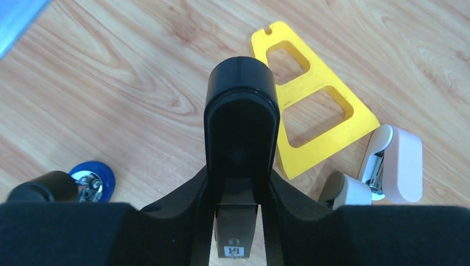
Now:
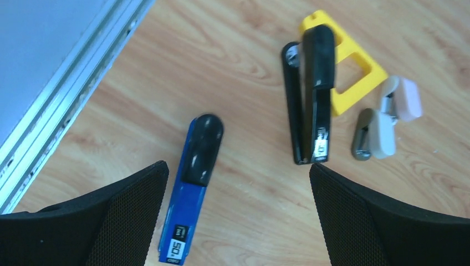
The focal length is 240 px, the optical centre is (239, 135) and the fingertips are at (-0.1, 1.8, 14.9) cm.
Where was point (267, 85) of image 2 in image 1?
[191, 125]
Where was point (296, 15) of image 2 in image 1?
[249, 27]
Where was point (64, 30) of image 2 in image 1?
out of view
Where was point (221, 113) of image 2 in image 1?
[117, 159]
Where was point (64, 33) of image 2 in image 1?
out of view
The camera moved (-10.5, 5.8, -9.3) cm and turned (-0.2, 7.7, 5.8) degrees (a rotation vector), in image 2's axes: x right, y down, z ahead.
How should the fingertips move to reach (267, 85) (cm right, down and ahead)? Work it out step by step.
Match in image 1: (191, 125)
Lens distortion: small
With the camera's turn undone = (191, 125) rotated by (0.2, -7.7, -5.8) degrees = (156, 131)
Shift in x = 156 - 267 = -111 px
Pixels from centre = 156 - 239 = -83 px
Depth = (focal length * move right - pixels from centre * move ahead) / shift = (240 * (-10.5) - (-83) * (-9.3)) / (-111) = (-2520 - 771.9) / (-111) = -3291.9 / (-111) = 29.7 cm
Right of the camera = (x - centre x) * depth / focal length = (267 - 239) * 29.7 / 240 = 3.5 cm
Down from the camera = (y - centre y) * depth / focal length = (85 - 135) * 29.7 / 240 = -6.2 cm
From the fingertips = (right, down, depth) - fingertips = (3.5, -6.2, 29.7) - (-0.1, 1.8, 14.9) = (3.6, -8.0, 14.8) cm
If I closed now, would that point be between the fingertips? no
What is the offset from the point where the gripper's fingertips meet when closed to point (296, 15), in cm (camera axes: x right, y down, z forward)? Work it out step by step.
Match in image 1: (249, 27)
Lens distortion: small
With the camera's turn undone = (249, 27) rotated by (0.2, -7.7, -5.8) degrees = (206, 26)
Shift in x = 206 - 296 = -90 px
Pixels from centre = 206 - 239 = -33 px
Depth = (focal length * move right - pixels from centre * move ahead) / shift = (240 * (-10.5) - (-33) * (-9.3)) / (-90) = (-2520 - 306.9) / (-90) = -2826.9 / (-90) = 31.4 cm
Right of the camera ≈ 7.6 cm
Down from the camera ≈ -15.8 cm
From the fingertips = (right, down, depth) - fingertips = (7.6, -15.8, 31.4) - (-0.1, 1.8, 14.9) = (7.7, -17.6, 16.5) cm
If I closed now, would that point be between the fingertips? no
